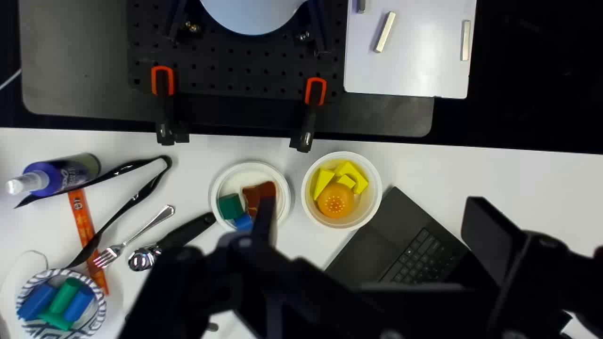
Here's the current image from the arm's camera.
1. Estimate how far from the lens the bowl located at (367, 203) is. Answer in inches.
25.7 inches
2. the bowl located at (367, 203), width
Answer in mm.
151 millimetres
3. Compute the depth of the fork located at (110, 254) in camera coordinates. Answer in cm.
64.6 centimetres
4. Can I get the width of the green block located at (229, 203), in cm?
4.2 centimetres
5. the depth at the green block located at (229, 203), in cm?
64.8 centimetres
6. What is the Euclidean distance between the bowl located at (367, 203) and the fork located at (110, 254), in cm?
49.2 centimetres
